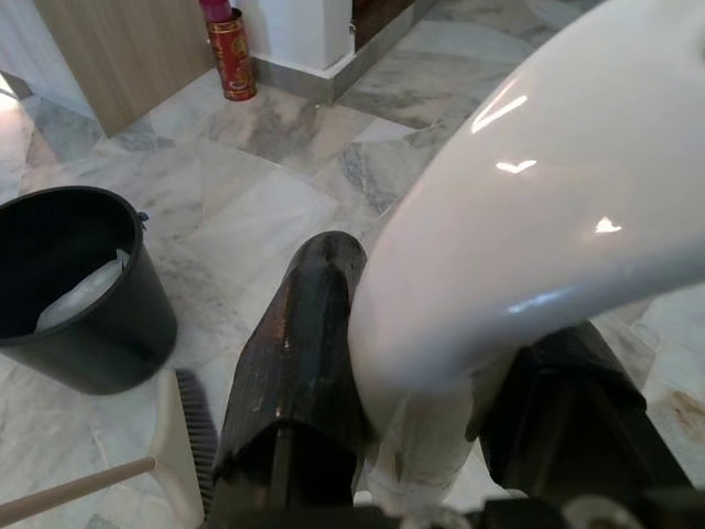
camera to point column 104, row 112 distance pls
A rough figure will do.
47 inches

What's the camera depth reading for point column 104, row 363? A rough figure will do.
28 inches

What is the distance between point column 435, row 484 and point column 104, row 363, measured point to point? A rough figure will do.
30 inches

